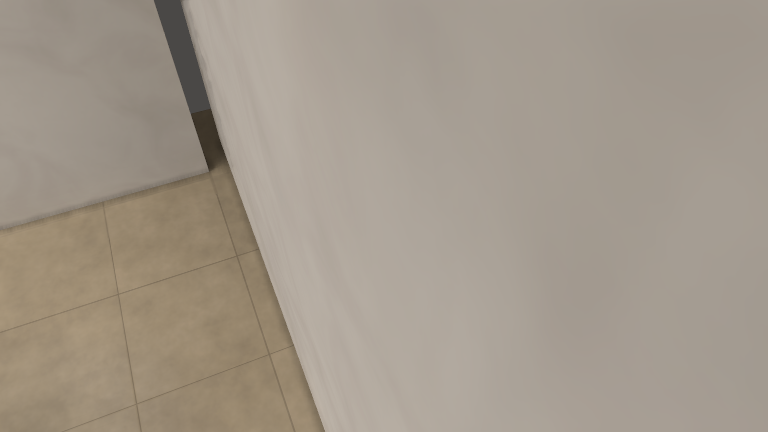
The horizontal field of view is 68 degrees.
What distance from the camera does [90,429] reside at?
2.43 metres

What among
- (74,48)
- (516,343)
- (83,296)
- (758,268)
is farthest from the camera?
(83,296)

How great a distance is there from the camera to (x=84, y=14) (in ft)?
7.95

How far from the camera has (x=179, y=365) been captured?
2.61m

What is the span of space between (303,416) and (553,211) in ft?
8.02

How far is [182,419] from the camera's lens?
96.94 inches

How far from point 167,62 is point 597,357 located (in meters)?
2.86

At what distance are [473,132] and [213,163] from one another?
10.856ft

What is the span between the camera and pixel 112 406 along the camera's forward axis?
249.1cm

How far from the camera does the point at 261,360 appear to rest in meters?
2.64

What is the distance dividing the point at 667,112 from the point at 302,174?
70.7 cm

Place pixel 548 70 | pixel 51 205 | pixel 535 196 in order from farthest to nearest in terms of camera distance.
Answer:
pixel 51 205
pixel 535 196
pixel 548 70

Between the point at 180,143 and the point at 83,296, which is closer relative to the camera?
the point at 83,296

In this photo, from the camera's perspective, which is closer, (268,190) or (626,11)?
(626,11)

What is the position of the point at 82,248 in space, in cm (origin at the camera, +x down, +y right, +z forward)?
(17.2, -159.1, 300.5)

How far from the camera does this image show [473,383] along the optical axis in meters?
0.40

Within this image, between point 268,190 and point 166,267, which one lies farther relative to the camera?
point 166,267

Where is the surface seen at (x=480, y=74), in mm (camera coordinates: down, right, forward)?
(-64, 44, 258)

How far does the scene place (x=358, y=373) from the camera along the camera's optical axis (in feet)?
3.05

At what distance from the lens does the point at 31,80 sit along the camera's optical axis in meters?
2.54

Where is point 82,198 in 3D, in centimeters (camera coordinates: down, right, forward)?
(-9.6, -165.8, 313.1)

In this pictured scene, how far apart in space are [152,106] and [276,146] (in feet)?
7.03

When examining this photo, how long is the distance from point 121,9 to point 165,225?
1145 millimetres
